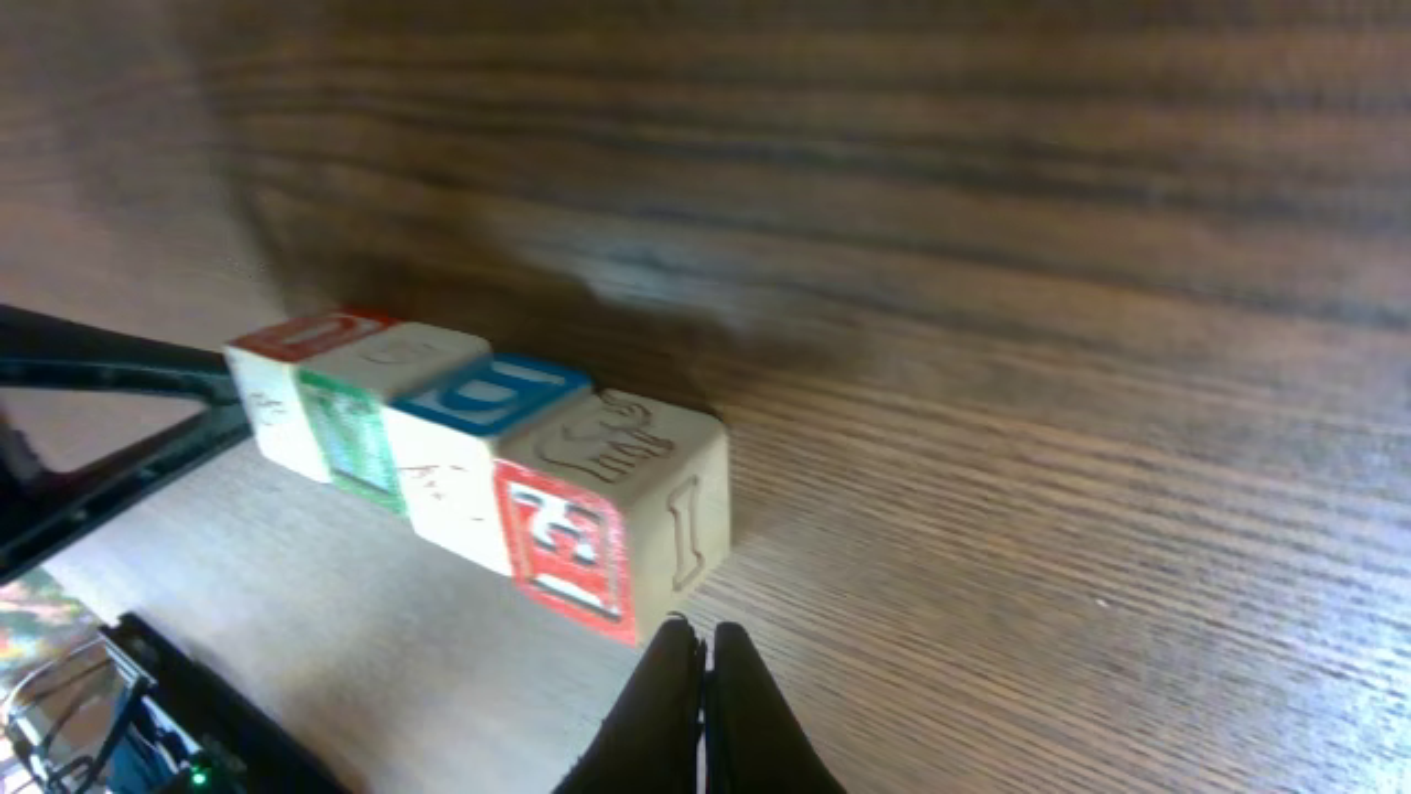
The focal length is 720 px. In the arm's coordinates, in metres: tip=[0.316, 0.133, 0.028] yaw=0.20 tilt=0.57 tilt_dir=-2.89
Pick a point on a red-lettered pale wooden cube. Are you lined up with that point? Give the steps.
Red-lettered pale wooden cube: at (614, 475)
Going straight down, the gripper lands at: (819, 514)
Error right in the picture: about -0.024 m
Error up in the picture: about 0.013 m
Picture right, in the arm's axes = (cos(yaw), sin(yaw)) = (cos(0.20), sin(0.20)) = (0.980, 0.199)
Picture up, in the arm's axes = (-sin(yaw), cos(yaw)) = (-0.199, 0.980)
Move = error right * picture right + error up * picture up = -0.024 * (0.980, 0.199) + 0.013 * (-0.199, 0.980) = (-0.026, 0.008) m
Goal = tip + move = (0.316, 0.133) + (-0.026, 0.008) = (0.290, 0.141) m
Length of the move = sqrt((-0.026)^2 + 0.008^2) = 0.027 m
Lined up (within 0.02 m)? 0.027 >= 0.02, so no
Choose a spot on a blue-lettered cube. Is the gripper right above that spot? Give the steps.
Blue-lettered cube: at (501, 395)
Going straight down, the gripper lands at: (819, 514)
Error right in the picture: about -0.057 m
Error up in the picture: about 0.015 m
Picture right, in the arm's axes = (cos(yaw), sin(yaw)) = (cos(0.20), sin(0.20)) = (0.980, 0.199)
Picture up, in the arm's axes = (-sin(yaw), cos(yaw)) = (-0.199, 0.980)
Move = error right * picture right + error up * picture up = -0.057 * (0.980, 0.199) + 0.015 * (-0.199, 0.980) = (-0.059, 0.003) m
Goal = tip + move = (0.316, 0.133) + (-0.059, 0.003) = (0.257, 0.136) m
Length of the move = sqrt((-0.059)^2 + 0.003^2) = 0.059 m
Lined up (within 0.02 m)? 0.059 >= 0.02, so no
